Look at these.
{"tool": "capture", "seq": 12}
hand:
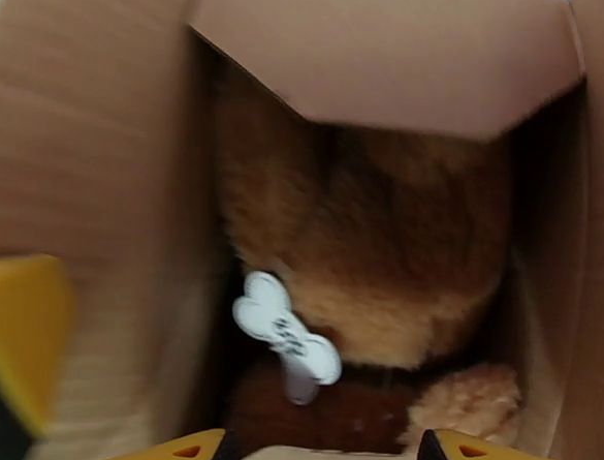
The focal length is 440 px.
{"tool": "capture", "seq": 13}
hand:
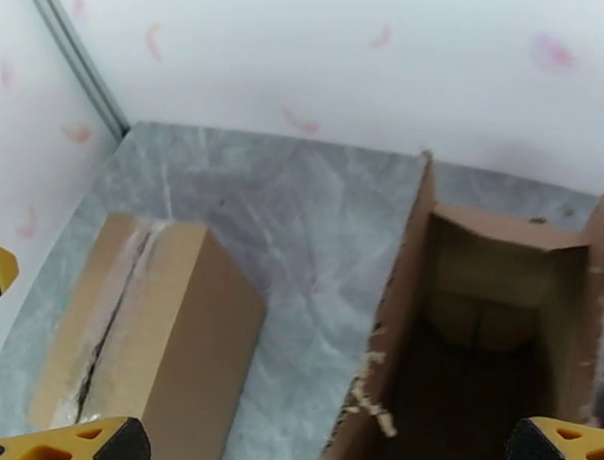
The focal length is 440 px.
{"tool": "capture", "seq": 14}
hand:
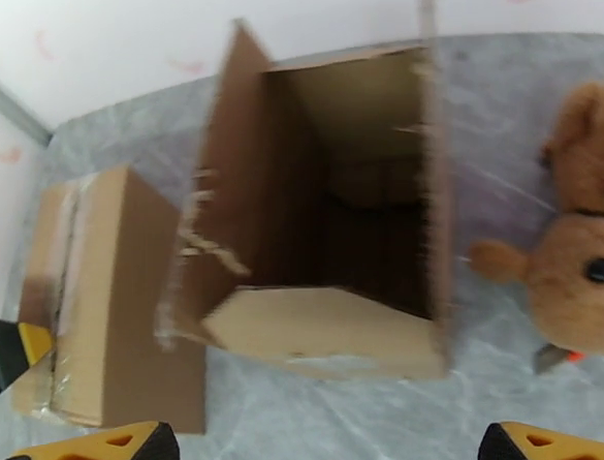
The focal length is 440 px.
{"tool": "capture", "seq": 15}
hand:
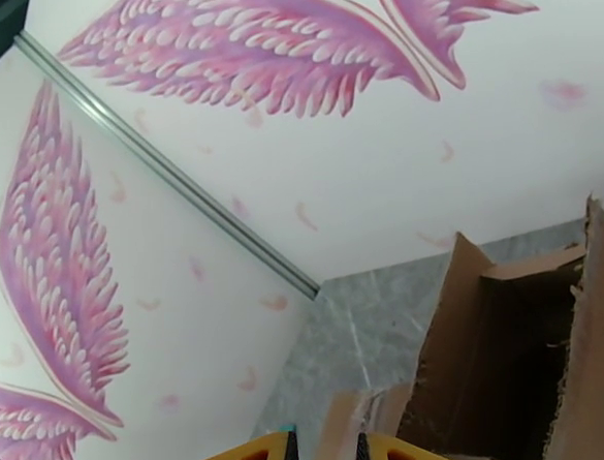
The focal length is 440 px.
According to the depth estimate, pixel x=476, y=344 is 36.6 cm from the camera.
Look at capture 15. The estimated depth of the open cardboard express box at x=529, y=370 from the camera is 41.2 cm.
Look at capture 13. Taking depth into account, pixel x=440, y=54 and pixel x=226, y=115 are 36.1 cm apart.
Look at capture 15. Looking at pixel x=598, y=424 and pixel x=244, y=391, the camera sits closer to pixel x=598, y=424.
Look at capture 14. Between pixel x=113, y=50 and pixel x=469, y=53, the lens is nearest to pixel x=469, y=53.
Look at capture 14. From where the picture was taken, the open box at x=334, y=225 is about 44.9 cm away.
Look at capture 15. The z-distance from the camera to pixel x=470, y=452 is 33.5 cm.
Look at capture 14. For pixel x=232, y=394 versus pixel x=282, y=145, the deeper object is pixel x=232, y=394.
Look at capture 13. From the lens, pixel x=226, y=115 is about 67.8 cm away.
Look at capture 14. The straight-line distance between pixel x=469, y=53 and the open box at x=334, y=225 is 28.5 cm.
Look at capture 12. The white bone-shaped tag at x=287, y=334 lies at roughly 17.0 cm from the camera.
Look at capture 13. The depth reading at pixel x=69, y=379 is 32.5 cm.
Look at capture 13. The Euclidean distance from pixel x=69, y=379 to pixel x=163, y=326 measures 10.9 cm.
